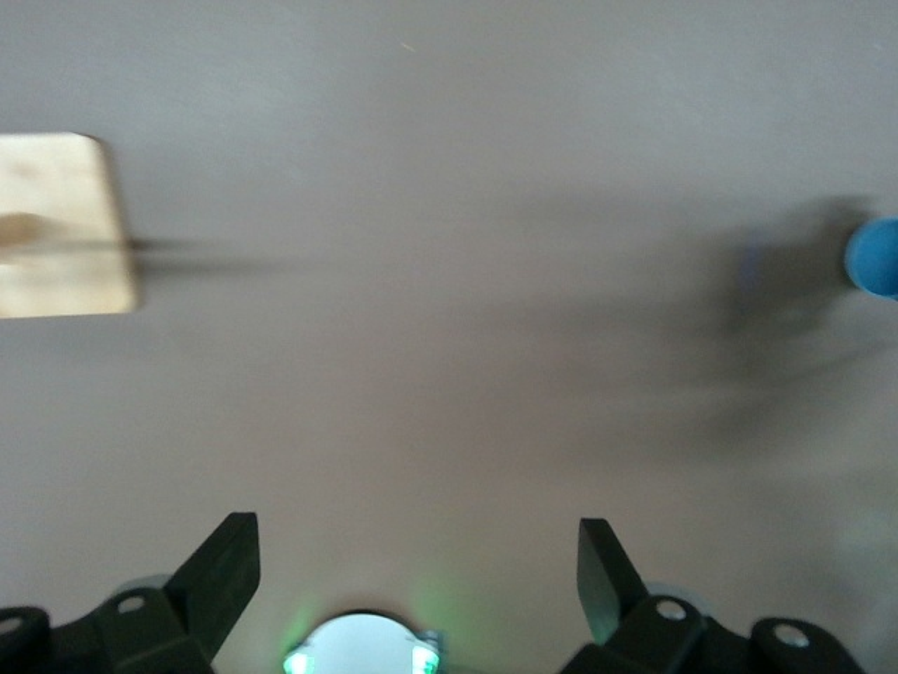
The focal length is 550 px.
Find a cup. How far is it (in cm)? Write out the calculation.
Position in the image: (877, 256)
Edges: (870, 221), (870, 294)
Apparent size = 294 − 221 = 73 px
True size ≈ 7.5 cm
Depth = focal length × true size / apparent size = 550 × 7.5 / 73 = 56.5 cm
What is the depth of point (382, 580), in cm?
66.6
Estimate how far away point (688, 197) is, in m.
0.533
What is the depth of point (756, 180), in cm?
53.2
